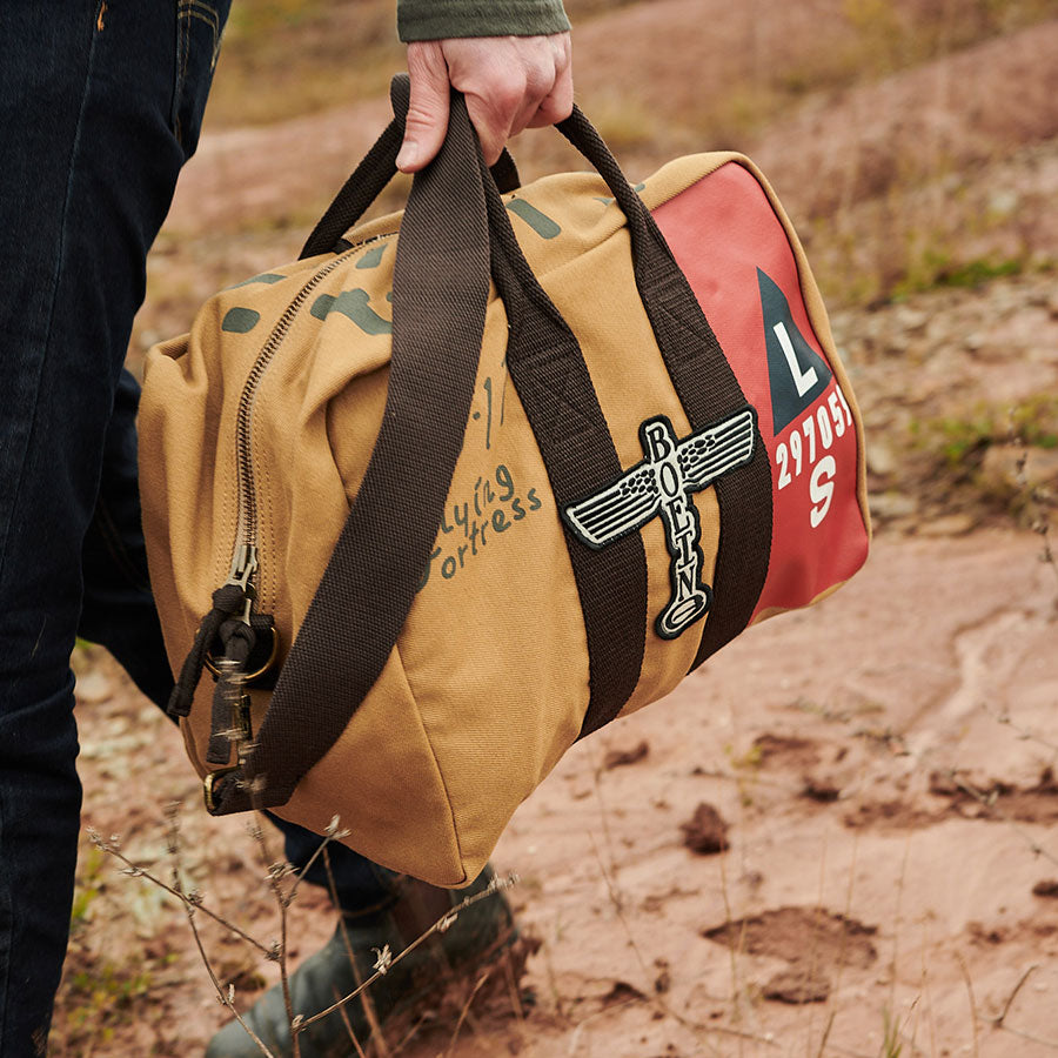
Along the viewing direction, how far away is point column 570, row 685? Answer in a sentence. -> The distance between the camera and point column 570, row 685 comes out to 1051mm.
Along the viewing direction, how far away is the metal zipper? Answer in a sentence. -> The distance between the camera and the metal zipper comes out to 1021mm.
Along the viewing direction, how far away is the canvas duffel bag at column 487, row 487? Answer in a sentence. -> The distance between the camera and the canvas duffel bag at column 487, row 487 comes out to 1019mm.
Along the viewing direction, how far away is the red end panel? Answer in a sentence. -> The distance between the camera and the red end panel comes out to 1140mm.
Along the viewing direction, how far away is point column 874, row 846? Answer in a sentence. -> The distance between the camera and point column 874, row 846 comes out to 1387mm.
Along the viewing direction, how far away is point column 695, row 576? Answer in a sentence. -> The distance between the camera and point column 695, row 576 comes out to 1094mm.
What's the range from the camera to point column 656, row 252? Answer in a sentence. -> Relative to the camera, point column 656, row 252 sits at a depth of 1110mm.
